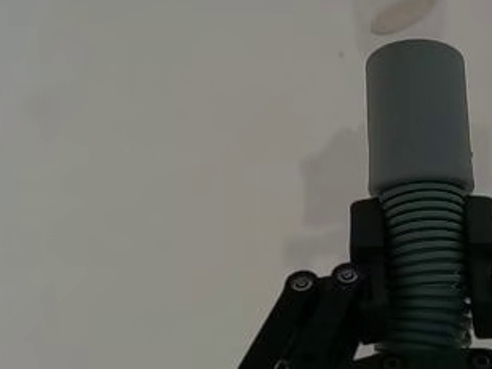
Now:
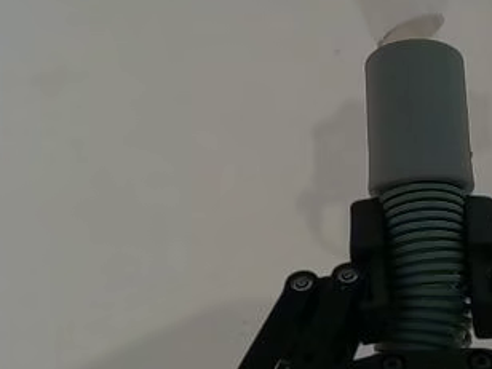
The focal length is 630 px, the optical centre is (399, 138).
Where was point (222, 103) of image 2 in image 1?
[220, 121]
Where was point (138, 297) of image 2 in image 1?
[145, 336]
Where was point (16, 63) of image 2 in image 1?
out of view
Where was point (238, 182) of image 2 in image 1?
[244, 204]
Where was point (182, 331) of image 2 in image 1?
out of view
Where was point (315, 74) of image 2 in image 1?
[315, 84]
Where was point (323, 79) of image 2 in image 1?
[324, 88]
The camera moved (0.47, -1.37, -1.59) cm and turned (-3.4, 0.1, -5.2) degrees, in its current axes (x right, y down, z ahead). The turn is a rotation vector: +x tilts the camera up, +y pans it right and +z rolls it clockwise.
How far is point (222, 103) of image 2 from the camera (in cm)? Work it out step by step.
In image 1: (220, 121)
Lens distortion: small
Corrected for the turn = (220, 121) rotated by (3.4, -0.1, 5.2) degrees = (222, 67)
Disparity in y = 67 - 103 = -36 px
Pixels from centre = 67 - 138 = -71 px
Depth = (focal length · move down - pixels from centre · move ahead) / disparity = (630 · (-1.37) - (-71) · (-1.59)) / (-36) = (-863.1 - 112.89) / (-36) = -975.99 / (-36) = 27.1 cm
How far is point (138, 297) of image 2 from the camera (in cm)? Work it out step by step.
In image 1: (145, 336)
Lens distortion: small
Corrected for the turn = (145, 336) rotated by (3.4, -0.1, 5.2) degrees = (133, 272)
Disparity in y = 272 - 297 = -25 px
Pixels from centre = 272 - 138 = 134 px
Depth = (focal length · move down - pixels from centre · move ahead) / disparity = (630 · (-1.37) - 134 · (-1.59)) / (-25) = (-863.1 - (-213.06)) / (-25) = -650.04 / (-25) = 26.0 cm
